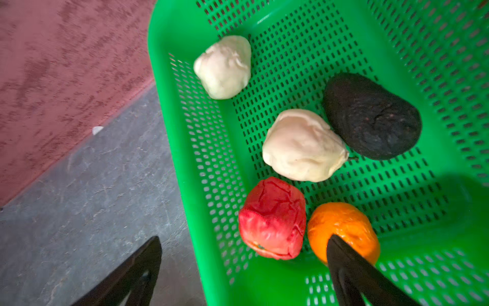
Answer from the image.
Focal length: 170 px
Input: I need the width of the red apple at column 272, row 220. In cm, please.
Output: 6.4cm
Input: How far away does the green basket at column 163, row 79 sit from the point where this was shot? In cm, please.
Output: The camera is 19.1cm from the green basket at column 163, row 79.
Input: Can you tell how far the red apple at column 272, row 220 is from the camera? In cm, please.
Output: Depth: 15.5cm.
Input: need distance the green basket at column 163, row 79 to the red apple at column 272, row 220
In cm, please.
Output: Looks like 17.9cm.
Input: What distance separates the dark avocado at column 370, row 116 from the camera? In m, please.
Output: About 0.145m from the camera.
